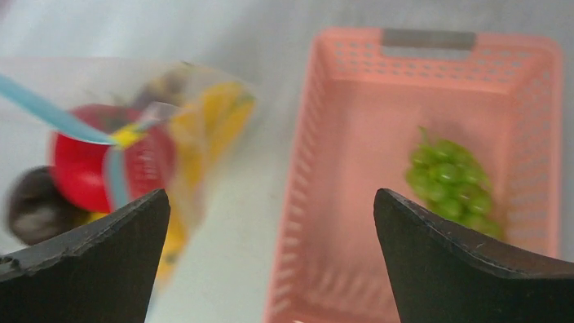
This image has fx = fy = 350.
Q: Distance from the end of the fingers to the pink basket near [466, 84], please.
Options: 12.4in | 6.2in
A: 12.4in
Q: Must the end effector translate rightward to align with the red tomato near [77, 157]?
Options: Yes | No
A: No
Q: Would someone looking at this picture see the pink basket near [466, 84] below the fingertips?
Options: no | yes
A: no
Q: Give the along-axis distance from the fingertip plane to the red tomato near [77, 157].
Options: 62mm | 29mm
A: 62mm
